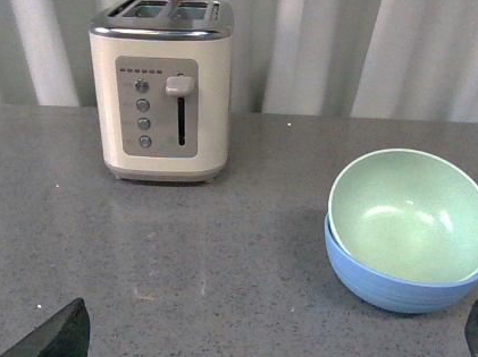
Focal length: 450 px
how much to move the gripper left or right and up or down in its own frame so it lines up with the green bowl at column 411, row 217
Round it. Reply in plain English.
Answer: The alignment correction needed for the green bowl at column 411, row 217 in the end effector's frame is 6 inches right and 6 inches down.
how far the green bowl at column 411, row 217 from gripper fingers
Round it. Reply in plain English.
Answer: The straight-line distance between the gripper tips and the green bowl at column 411, row 217 is 14 inches.
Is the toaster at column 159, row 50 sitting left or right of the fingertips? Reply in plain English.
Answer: To reach the toaster, the hand has to go left.
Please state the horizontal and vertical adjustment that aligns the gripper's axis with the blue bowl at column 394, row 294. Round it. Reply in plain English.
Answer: In the gripper's frame, pointing the fingers straight at the blue bowl at column 394, row 294 calls for a shift of 4 inches right and 6 inches down.
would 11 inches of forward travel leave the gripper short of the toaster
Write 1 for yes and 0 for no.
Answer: 1
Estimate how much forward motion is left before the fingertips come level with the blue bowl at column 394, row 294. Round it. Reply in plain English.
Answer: Depth-wise, along the approach, the blue bowl at column 394, row 294 lies in front of the fingers by 7 inches.
